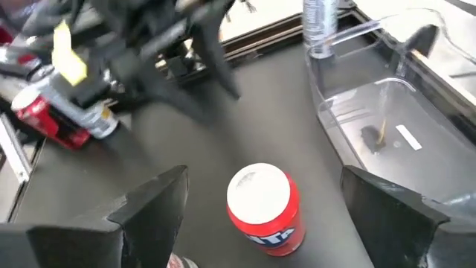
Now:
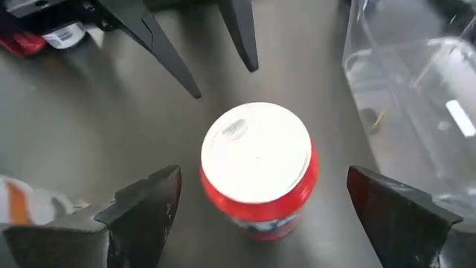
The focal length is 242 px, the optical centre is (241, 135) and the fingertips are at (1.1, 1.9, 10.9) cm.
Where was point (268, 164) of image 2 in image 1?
[268, 198]
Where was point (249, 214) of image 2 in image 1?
[261, 231]
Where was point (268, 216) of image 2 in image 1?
[273, 229]
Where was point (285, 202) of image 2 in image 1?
[282, 218]
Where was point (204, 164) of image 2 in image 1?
[230, 204]
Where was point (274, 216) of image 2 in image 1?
[277, 228]
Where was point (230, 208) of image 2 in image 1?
[248, 230]
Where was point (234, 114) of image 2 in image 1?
[245, 170]
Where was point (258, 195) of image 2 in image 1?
[264, 217]
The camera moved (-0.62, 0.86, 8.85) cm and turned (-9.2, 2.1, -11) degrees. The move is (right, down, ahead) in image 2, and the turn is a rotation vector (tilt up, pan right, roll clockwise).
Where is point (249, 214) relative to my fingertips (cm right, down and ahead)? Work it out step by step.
In image 1: (261, 231)
Lens distortion: small
Without the rotation = (261, 231) rotated by (9.2, -2.1, 11) degrees = (237, 190)
Parallax in y = 190 - 214 = -24 px
Pixels from centre = 190 - 135 = 55 px
Depth = (focal length * move down - pixels from centre * move ahead) / parallax = (242 * 0.86 - 55 * 8.85) / (-24) = (208.12 - 486.75) / (-24) = -278.63 / (-24) = 11.6 cm
Right of the camera = (x - centre x) * depth / focal length = (249 - 241) * 11.6 / 242 = 0.4 cm
Down from the camera = (y - centre y) * depth / focal length = (214 - 135) * 11.6 / 242 = 3.8 cm
From the fingertips = (right, down, depth) - fingertips = (0.4, 3.8, 11.6) - (1.1, 1.9, 10.9) = (-0.7, 1.9, 0.7) cm
Between the fingers? no
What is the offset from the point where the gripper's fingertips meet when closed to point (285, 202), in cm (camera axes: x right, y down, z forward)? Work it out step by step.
In image 1: (282, 218)
Lens distortion: small
Without the rotation = (282, 218) rotated by (9.2, -2.1, 11) degrees = (259, 182)
Parallax in x = 259 - 285 = -26 px
Pixels from centre = 259 - 241 = 18 px
Depth = (focal length * move right - pixels from centre * move ahead) / parallax = (242 * (-0.62) - 18 * 8.85) / (-26) = (-150.04 - 159.3) / (-26) = -309.34 / (-26) = 11.9 cm
Right of the camera = (x - centre x) * depth / focal length = (285 - 241) * 11.9 / 242 = 2.2 cm
Down from the camera = (y - centre y) * depth / focal length = (202 - 135) * 11.9 / 242 = 3.3 cm
From the fingertips = (right, down, depth) - fingertips = (2.2, 3.3, 11.9) - (1.1, 1.9, 10.9) = (1.1, 1.4, 1.0) cm
Between the fingers? maybe
